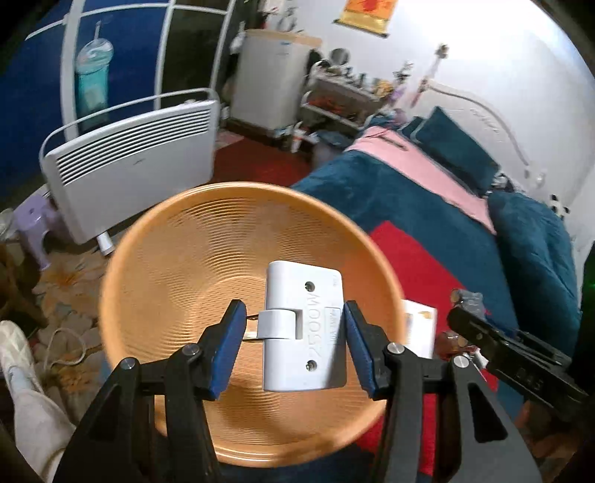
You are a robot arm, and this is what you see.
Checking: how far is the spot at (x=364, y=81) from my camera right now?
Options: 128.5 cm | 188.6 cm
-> 128.5 cm
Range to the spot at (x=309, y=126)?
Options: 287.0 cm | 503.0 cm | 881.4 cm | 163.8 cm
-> 163.8 cm
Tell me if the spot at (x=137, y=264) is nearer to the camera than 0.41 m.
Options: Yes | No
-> Yes
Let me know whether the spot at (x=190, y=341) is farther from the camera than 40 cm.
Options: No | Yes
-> No
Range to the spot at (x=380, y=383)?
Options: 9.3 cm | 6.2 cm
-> 6.2 cm
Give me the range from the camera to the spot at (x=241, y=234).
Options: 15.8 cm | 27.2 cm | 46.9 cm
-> 27.2 cm
